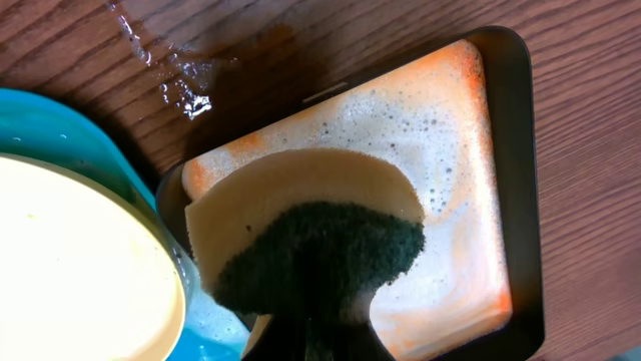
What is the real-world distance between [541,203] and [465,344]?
0.143 m

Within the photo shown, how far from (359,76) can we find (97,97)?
0.135m

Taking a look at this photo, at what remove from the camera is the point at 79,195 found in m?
0.169

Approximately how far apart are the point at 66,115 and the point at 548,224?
12.88 inches

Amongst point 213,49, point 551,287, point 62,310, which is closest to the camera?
point 213,49

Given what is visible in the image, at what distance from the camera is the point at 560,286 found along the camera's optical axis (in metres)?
0.295

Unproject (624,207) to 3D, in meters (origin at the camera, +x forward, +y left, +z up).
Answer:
(0.264, -0.252, -0.023)

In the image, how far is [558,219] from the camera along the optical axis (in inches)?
10.10

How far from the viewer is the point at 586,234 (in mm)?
270

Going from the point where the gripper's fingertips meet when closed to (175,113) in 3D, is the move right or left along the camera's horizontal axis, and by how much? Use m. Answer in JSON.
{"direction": "left", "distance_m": 0.074}

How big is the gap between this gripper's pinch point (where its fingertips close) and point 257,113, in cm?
11.4

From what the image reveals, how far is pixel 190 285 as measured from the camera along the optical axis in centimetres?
21.2

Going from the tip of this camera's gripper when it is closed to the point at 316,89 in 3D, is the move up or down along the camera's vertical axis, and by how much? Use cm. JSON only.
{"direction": "up", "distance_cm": 8.4}

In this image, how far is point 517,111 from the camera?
0.200m

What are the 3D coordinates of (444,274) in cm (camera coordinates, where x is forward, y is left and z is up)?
(24.8, -9.7, -7.3)

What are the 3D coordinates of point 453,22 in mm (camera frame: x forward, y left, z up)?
(175, -74, 85)

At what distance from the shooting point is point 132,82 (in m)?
0.160

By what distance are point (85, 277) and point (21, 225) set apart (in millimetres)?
46

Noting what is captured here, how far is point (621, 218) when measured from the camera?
0.883ft

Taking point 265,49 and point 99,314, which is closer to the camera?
point 265,49

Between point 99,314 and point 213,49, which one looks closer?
point 213,49

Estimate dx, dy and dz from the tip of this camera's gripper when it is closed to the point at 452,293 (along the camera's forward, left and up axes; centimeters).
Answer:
(16.5, -10.8, -5.7)

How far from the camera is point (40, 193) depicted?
16.7cm

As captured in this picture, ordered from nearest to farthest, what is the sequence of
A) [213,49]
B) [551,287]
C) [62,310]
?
[213,49] < [62,310] < [551,287]

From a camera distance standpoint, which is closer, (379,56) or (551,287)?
(379,56)

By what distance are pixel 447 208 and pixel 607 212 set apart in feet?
0.509

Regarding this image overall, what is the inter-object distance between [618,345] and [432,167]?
1.187 ft
